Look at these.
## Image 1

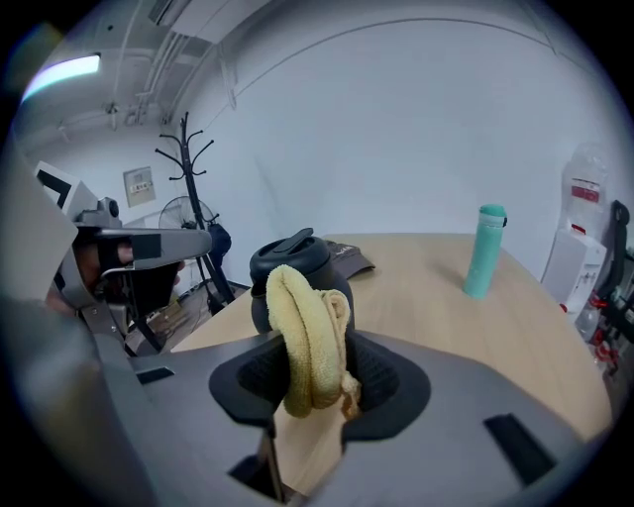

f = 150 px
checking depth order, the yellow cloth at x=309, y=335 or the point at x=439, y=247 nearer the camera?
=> The yellow cloth at x=309, y=335.
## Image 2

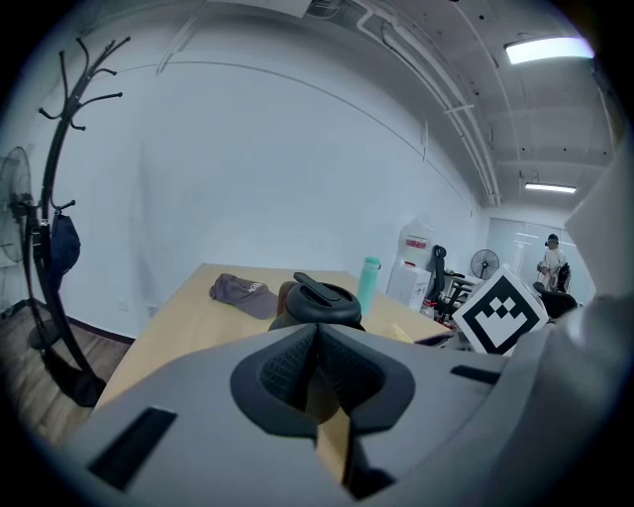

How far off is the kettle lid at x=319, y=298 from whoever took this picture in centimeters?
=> 17.0 centimeters.
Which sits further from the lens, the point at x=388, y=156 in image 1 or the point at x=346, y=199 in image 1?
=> The point at x=346, y=199 in image 1.
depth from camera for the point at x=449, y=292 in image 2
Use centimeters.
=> 207.1 centimeters.
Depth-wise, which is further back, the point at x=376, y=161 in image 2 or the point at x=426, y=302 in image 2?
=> The point at x=426, y=302 in image 2.
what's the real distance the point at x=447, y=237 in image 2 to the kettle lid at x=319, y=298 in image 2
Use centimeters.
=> 292.0 centimeters.
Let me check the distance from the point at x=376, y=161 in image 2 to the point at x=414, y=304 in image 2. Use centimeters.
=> 146.8 centimeters.
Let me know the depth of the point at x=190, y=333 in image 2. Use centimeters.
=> 29.7 centimeters.
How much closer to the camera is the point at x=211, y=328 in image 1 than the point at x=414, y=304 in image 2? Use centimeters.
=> 99.3 centimeters.
